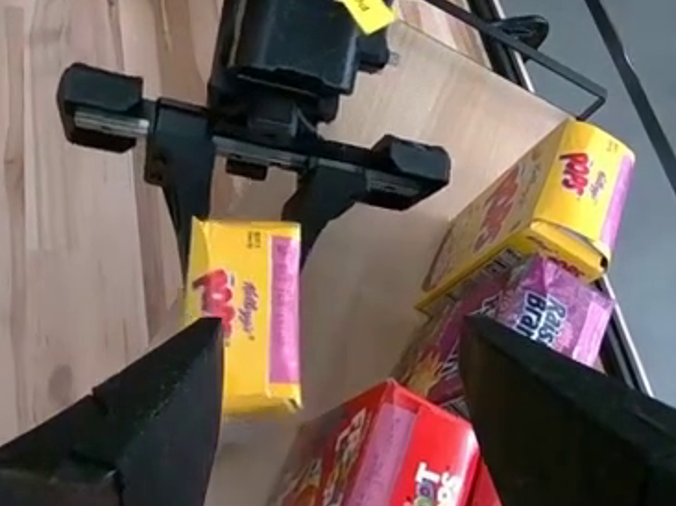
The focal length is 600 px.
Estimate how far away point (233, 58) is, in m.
0.243
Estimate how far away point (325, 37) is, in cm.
24.0
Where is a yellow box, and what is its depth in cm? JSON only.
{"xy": [246, 253], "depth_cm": 19.4}
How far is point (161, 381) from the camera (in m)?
0.077
